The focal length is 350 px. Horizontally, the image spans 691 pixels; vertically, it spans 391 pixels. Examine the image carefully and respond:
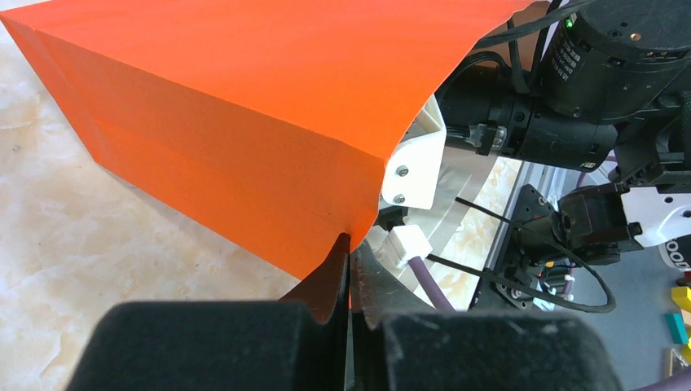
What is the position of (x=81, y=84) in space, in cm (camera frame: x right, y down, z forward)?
(-15.2, -6.3, 19.6)

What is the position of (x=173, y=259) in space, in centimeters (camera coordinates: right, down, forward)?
(-15.0, 5.4, 29.7)

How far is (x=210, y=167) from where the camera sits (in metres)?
0.169

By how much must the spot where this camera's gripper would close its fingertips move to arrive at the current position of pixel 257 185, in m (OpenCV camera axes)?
(-0.041, -0.024, 0.004)

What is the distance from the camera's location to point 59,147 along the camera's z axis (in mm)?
282

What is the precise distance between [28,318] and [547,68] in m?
0.367

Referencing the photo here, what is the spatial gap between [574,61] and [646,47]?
28 millimetres

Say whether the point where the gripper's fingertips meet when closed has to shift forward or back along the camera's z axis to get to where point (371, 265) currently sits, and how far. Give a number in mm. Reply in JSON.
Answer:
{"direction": "back", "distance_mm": 44}

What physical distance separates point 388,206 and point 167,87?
11.7 centimetres

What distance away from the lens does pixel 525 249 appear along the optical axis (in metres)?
0.489

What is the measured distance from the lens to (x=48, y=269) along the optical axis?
256 millimetres

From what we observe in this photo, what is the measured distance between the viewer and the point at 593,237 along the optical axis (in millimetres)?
392

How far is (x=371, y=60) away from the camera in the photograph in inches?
5.35

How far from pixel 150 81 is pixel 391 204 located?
12.6 cm

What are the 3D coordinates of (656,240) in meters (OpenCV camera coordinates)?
(0.322, 0.048, 0.367)

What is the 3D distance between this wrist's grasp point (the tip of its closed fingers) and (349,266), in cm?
4.1

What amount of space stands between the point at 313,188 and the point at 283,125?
26 millimetres

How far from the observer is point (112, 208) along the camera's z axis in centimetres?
28.6

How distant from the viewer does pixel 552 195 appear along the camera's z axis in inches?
23.16

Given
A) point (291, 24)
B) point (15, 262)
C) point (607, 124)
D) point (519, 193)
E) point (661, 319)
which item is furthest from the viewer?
point (661, 319)

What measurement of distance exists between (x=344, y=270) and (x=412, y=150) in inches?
3.25

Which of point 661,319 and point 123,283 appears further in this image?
point 661,319

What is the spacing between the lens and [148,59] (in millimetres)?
153

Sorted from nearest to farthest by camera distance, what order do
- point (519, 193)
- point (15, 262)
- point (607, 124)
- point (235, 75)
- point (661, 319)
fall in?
1. point (235, 75)
2. point (607, 124)
3. point (15, 262)
4. point (519, 193)
5. point (661, 319)

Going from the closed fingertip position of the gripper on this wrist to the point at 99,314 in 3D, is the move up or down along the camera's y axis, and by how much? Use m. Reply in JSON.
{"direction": "down", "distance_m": 0.070}

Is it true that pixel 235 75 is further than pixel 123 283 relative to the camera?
No

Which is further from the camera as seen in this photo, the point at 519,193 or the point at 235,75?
the point at 519,193
